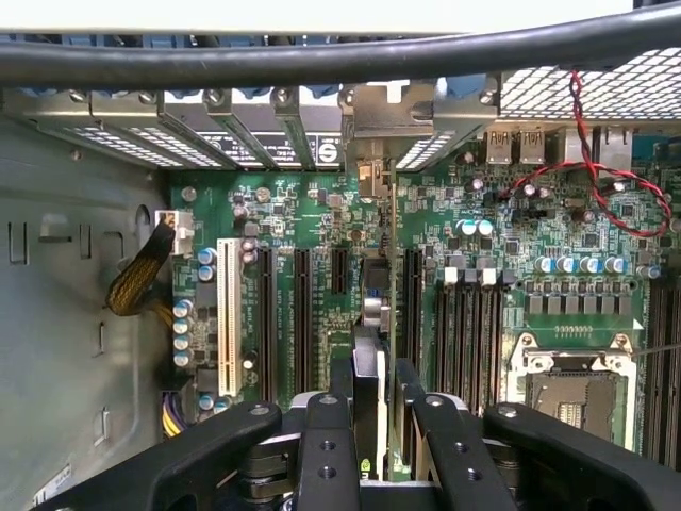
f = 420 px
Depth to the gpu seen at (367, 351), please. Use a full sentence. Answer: The z-distance from the camera to the gpu seen at (367, 351) is 14.3 centimeters.
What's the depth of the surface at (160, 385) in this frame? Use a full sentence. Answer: The surface at (160, 385) is at a depth of 23.9 centimeters.
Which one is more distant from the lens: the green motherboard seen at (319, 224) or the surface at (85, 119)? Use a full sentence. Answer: Comparing how far the green motherboard seen at (319, 224) and the surface at (85, 119) are from the camera, the farther is the green motherboard seen at (319, 224).
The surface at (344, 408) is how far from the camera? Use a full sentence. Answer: The surface at (344, 408) lies at roughly 10.9 centimeters from the camera.
